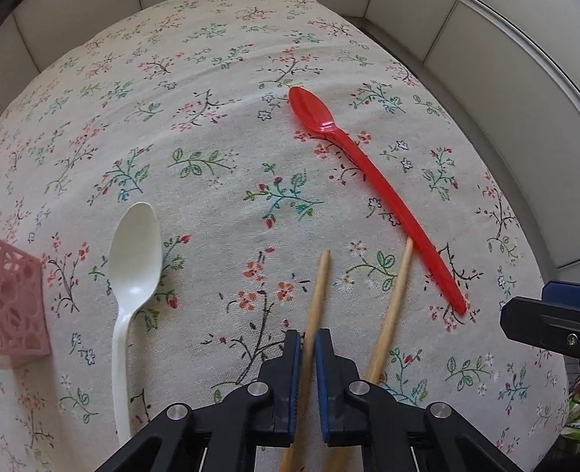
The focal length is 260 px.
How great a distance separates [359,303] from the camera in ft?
0.440

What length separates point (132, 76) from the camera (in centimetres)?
20.3

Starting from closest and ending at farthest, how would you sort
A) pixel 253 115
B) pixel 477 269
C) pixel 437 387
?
pixel 437 387
pixel 477 269
pixel 253 115

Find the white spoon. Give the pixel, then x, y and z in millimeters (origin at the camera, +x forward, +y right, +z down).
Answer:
(130, 269), at (122, -85, 15)

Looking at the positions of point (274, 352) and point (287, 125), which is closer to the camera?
point (274, 352)

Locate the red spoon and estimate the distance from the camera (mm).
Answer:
(375, 179), 155 mm

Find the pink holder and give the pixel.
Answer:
(2, 299)

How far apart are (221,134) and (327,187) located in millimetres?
81

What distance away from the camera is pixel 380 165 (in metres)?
0.166

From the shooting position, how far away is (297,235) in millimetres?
145

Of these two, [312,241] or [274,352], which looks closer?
[274,352]

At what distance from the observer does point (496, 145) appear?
0.541 m

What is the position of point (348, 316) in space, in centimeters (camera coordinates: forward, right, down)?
(13.2, 3.1, 4.2)

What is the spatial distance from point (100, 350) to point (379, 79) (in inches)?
11.83

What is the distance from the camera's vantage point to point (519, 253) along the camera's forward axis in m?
0.154

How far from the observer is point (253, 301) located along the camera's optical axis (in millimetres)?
130

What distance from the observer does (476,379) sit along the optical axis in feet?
0.394

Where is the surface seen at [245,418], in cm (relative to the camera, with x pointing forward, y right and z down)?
(6.0, -1.4, 5.0)

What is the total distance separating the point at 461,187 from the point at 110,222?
248mm

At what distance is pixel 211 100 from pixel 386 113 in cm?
13.9
